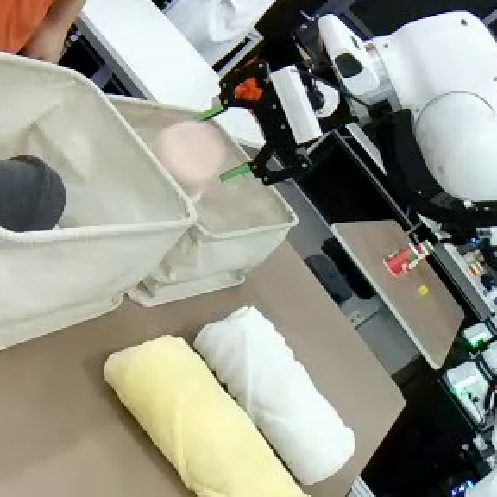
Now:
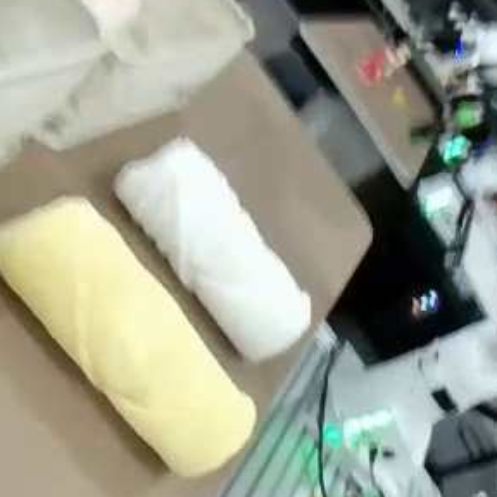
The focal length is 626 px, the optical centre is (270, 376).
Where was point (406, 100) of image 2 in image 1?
[430, 291]
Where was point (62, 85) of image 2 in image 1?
[158, 249]
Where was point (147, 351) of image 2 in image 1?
[230, 450]
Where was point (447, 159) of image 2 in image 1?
[473, 343]
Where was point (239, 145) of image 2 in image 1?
[288, 321]
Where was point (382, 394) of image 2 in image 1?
out of view
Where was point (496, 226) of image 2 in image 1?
out of view
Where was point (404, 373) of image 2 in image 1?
out of view
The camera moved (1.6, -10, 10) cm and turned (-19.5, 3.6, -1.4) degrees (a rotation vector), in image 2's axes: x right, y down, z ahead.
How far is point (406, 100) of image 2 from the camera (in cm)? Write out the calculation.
In image 1: (430, 291)
Lens distortion: too large to triangulate
Depth ≈ 212.8 cm
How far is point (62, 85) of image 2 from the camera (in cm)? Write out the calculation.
In image 1: (158, 249)
Lens distortion: too large to triangulate
Depth ≈ 37.9 cm
